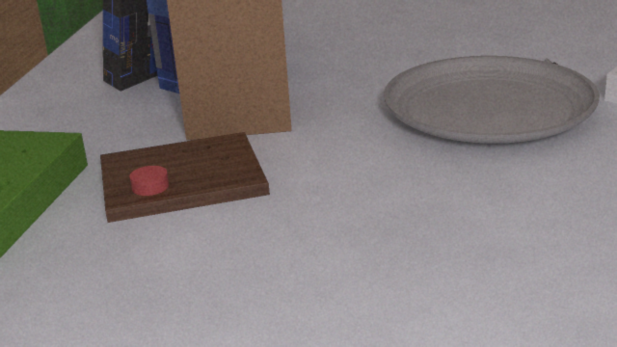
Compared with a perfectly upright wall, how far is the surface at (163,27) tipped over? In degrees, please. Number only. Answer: 0
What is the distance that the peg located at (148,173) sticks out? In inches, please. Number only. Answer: 0.4
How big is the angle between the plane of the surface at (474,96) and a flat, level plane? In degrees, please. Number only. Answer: 0
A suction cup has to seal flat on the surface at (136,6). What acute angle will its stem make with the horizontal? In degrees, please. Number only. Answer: 14
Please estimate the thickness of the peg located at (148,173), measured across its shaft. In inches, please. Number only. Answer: 1.1
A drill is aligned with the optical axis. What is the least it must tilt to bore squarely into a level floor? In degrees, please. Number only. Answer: 63
